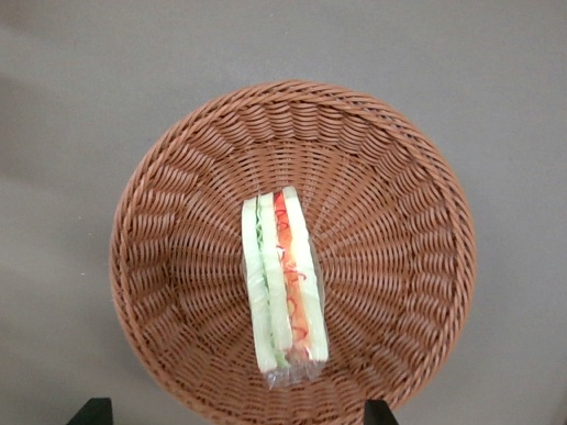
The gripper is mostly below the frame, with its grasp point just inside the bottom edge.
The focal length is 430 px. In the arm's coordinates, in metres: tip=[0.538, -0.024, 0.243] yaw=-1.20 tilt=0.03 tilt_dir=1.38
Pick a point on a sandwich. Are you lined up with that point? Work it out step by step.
Sandwich: pixel (284, 288)
Where the gripper would land: (258, 317)
Offset right in the picture ≈ 0.018 m
Offset up in the picture ≈ 0.018 m
Picture right, in the arm's axes = (cos(yaw), sin(yaw)) = (cos(-1.20), sin(-1.20)) = (0.362, -0.932)
Picture up, in the arm's axes = (-sin(yaw), cos(yaw)) = (0.932, 0.362)
Move = offset right × picture right + offset up × picture up = 0.018 × (0.362, -0.932) + 0.018 × (0.932, 0.362) = (0.023, -0.010) m
New position = tip + move = (0.538, -0.024) + (0.023, -0.010) = (0.561, -0.034) m
Distance to move = √(0.023² + (-0.010)²) = 0.025 m
Lined up (within 0.02 m)? 0.025 ≥ 0.02, so no
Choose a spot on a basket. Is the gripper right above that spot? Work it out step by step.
Basket: pixel (402, 220)
Where the gripper would land: (258, 317)
Offset right in the picture ≈ 0.122 m
Offset up in the picture ≈ 0.061 m
Picture right, in the arm's axes = (cos(yaw), sin(yaw)) = (cos(-1.20), sin(-1.20)) = (0.362, -0.932)
Picture up, in the arm's axes = (-sin(yaw), cos(yaw)) = (0.932, 0.362)
Move = offset right × picture right + offset up × picture up = 0.122 × (0.362, -0.932) + 0.061 × (0.932, 0.362) = (0.101, -0.092) m
New position = tip + move = (0.538, -0.024) + (0.101, -0.092) = (0.639, -0.116) m
Distance to move = √(0.101² + (-0.092)²) = 0.137 m
Lined up (within 0.02 m)? 0.137 ≥ 0.02, so no
